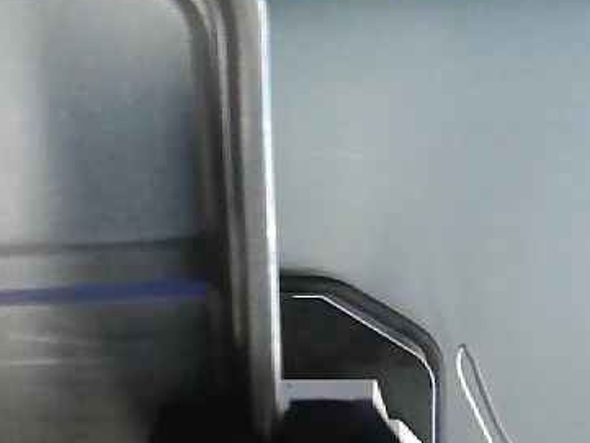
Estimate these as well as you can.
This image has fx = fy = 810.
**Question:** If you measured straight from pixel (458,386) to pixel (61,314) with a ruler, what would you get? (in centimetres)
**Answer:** roughly 104.7 cm

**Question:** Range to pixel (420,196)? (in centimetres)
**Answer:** roughly 91.6 cm

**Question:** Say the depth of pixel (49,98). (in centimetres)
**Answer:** roughly 10.8 cm

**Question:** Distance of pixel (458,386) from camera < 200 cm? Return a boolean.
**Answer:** true

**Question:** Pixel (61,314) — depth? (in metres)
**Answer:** roughly 0.114 m

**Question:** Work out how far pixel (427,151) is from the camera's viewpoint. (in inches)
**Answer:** roughly 35.7 in

